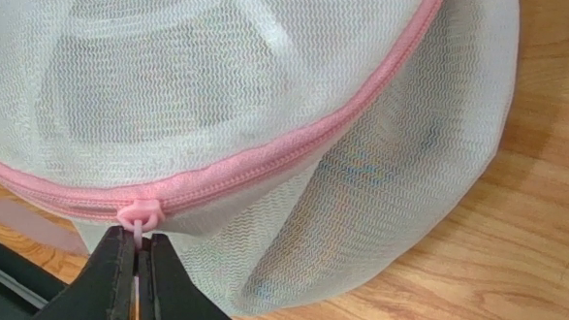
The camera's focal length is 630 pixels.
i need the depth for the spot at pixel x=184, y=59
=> 14.1 cm.
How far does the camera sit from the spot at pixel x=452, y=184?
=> Somewhere near 19.0 cm.
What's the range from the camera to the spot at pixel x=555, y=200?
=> It's about 20.5 cm away.
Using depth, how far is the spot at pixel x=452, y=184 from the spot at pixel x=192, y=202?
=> approx 8.4 cm
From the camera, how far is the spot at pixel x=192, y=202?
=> 13.8 cm, roughly.
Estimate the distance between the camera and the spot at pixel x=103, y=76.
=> Its depth is about 14.4 cm.
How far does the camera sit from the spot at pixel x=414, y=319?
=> The depth is 22.7 cm.
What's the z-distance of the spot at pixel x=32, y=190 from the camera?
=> The camera is 14.3 cm from the spot at pixel x=32, y=190.
